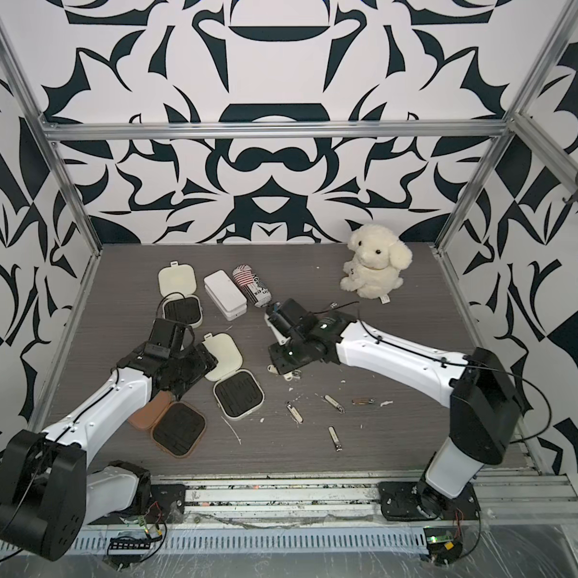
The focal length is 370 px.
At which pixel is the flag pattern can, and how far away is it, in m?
(259, 294), 1.062 m
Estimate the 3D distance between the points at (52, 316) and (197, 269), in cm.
42.8
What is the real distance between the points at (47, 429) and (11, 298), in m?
0.533
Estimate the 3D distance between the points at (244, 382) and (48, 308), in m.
0.580
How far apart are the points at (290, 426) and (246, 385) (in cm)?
14.2
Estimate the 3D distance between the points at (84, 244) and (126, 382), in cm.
81.3
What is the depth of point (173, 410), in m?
0.872
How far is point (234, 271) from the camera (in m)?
1.126
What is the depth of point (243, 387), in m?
0.911
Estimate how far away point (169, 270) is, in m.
1.118
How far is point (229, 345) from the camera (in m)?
0.968
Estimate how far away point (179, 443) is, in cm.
82.5
